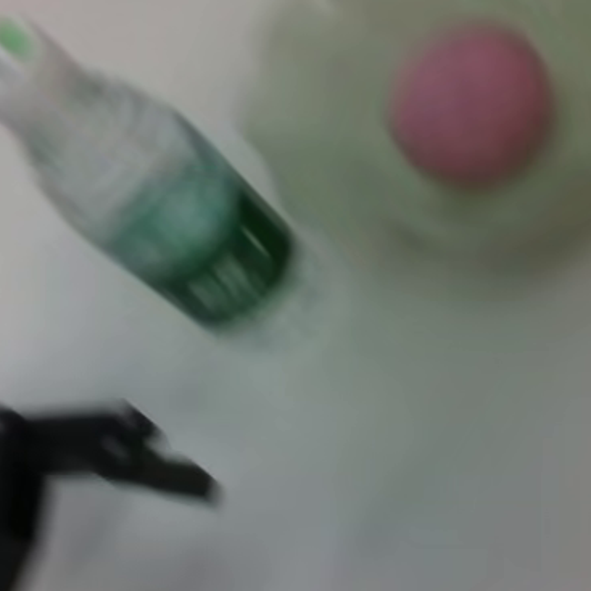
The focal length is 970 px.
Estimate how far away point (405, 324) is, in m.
0.40
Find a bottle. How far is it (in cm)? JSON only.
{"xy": [152, 185], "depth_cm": 34.0}
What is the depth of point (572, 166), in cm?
37.6
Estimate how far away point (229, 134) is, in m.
0.51
